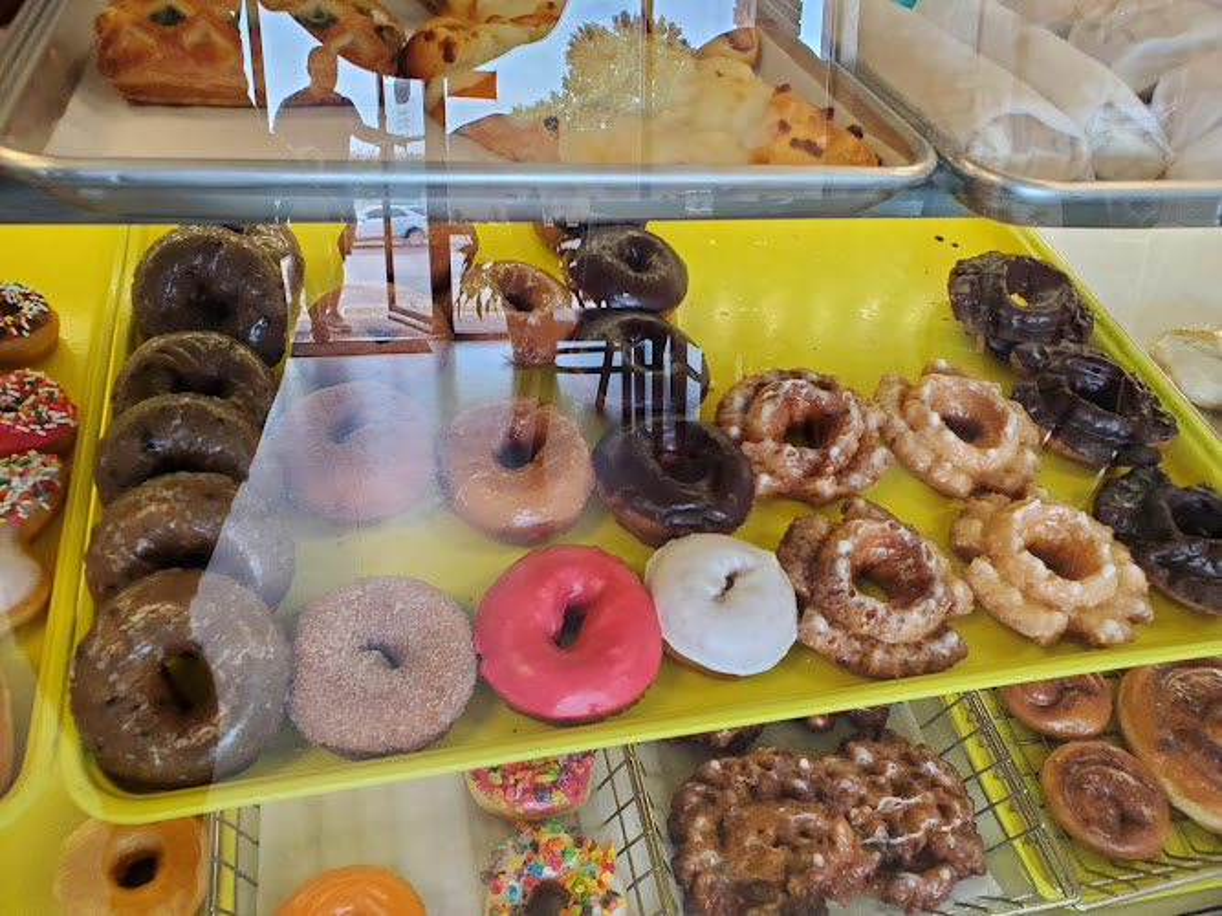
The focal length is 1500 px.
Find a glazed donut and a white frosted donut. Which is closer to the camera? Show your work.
Glazed donut: at (178, 680), depth ≈ 59.5 cm
White frosted donut: at (722, 603), depth ≈ 66.6 cm
Depths: 59.5 < 66.6
Closer to the camera: glazed donut
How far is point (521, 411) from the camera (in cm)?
73.5
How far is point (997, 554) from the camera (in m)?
0.725
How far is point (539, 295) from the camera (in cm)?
77.1
